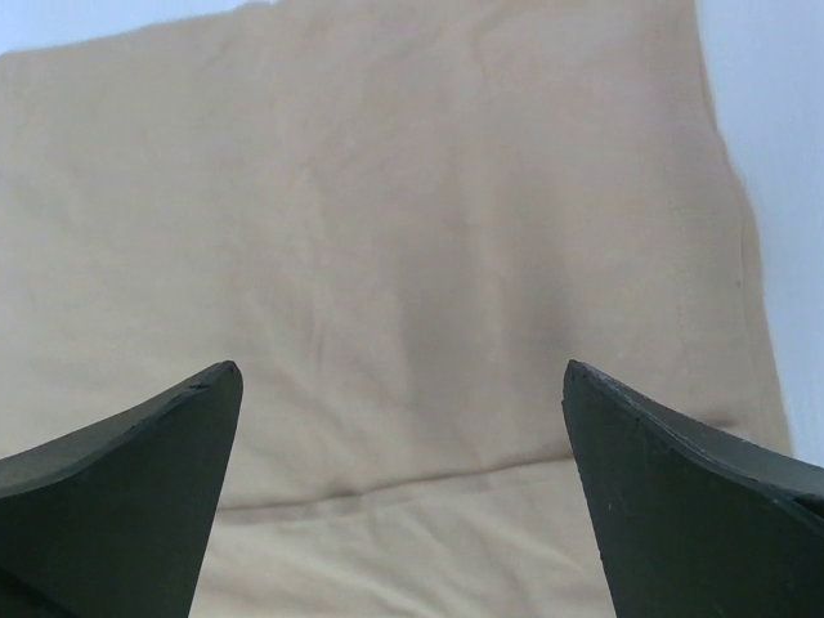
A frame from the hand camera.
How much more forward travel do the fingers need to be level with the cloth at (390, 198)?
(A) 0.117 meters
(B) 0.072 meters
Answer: (A)
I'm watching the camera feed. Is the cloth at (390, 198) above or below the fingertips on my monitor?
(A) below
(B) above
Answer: (B)
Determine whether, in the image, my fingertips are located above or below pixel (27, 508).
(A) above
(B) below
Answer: (A)
